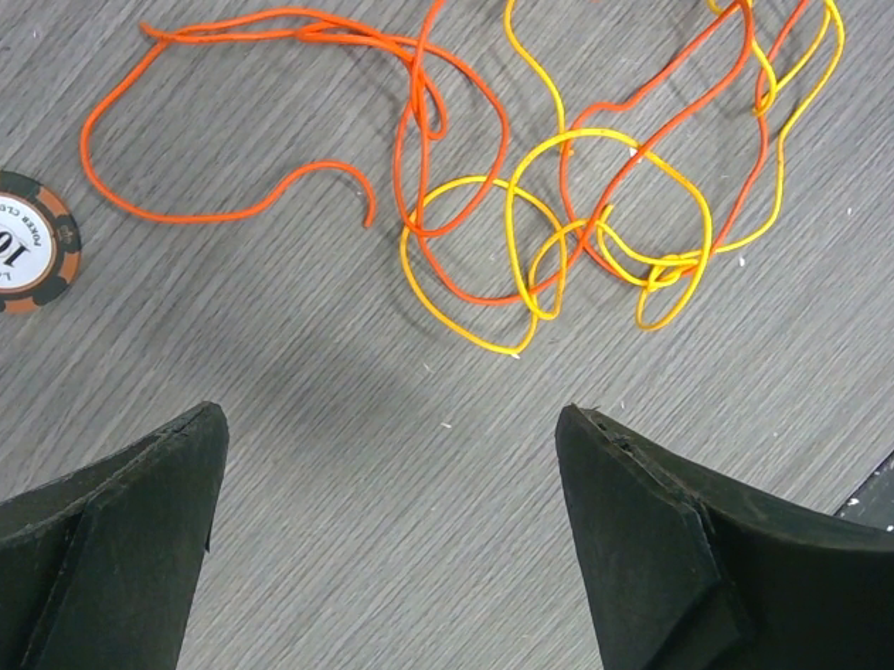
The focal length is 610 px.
[request] Suppose a hand presses on the camera-view left side of the poker chip located at (0,247) and shoves it sideways; will the poker chip located at (0,247) go toward the gripper or away from the gripper?
Options: away from the gripper | toward the gripper
[reply] toward the gripper
[request] Sorting the image centre and the poker chip located at (0,247) by x ascending, which comes first, the object or the centre?
Options: the centre | the object
[reply] the object
